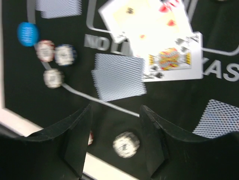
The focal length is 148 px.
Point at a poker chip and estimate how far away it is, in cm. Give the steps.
Location: (126, 144)
Edge pixels: (118, 135), (134, 154)
Apparent size = √((134 - 118)² + (154 - 135)²) = 25 px
Physical size ≈ 4.2 cm
Depth = focal length × physical size / apparent size = 148 × 4.2 / 25 = 24.9 cm
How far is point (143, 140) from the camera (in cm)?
13.0
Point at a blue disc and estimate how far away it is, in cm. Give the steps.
Location: (28, 33)
Edge pixels: (28, 22), (28, 46)
Apparent size = 46 - 22 = 24 px
Physical size ≈ 5.1 cm
Depth = focal length × physical size / apparent size = 148 × 5.1 / 24 = 31.4 cm
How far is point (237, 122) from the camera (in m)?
0.198
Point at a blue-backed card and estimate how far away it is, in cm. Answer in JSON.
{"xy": [118, 76], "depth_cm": 25.7}
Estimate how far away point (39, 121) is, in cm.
37.2
